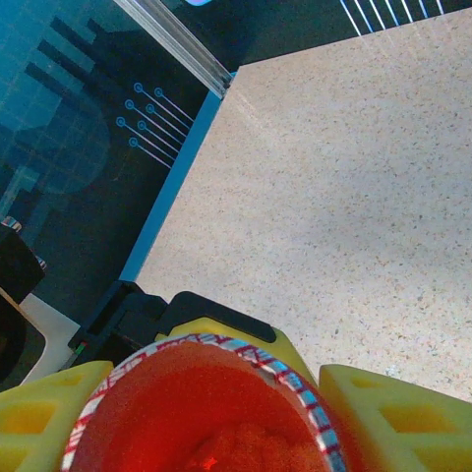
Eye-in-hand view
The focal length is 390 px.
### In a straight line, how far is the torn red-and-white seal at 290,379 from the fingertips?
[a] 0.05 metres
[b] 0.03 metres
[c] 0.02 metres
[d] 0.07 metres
b

